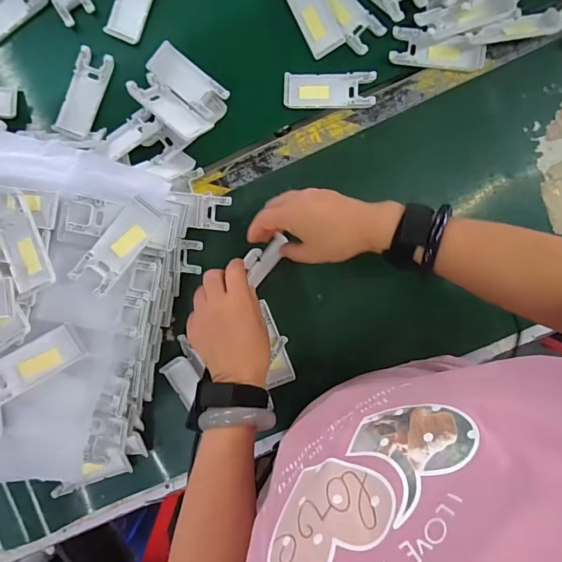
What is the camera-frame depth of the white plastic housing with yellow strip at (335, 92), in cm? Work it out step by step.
Edges: (283, 97), (375, 97)
True size parallel to the image plane ≈ 10.8 cm
Apparent size = 375 - 283 = 92 px
Focal length ≈ 410 px
Depth = focal length × true size / apparent size = 410 × 10.8 / 92 = 48.1 cm
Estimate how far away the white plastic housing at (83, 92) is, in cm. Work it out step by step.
Edges: (105, 55), (75, 138)
True size parallel to the image plane ≈ 10.5 cm
Apparent size = √((105 - 75)² + (138 - 55)²) = 88 px
Depth = focal length × true size / apparent size = 410 × 10.5 / 88 = 48.9 cm
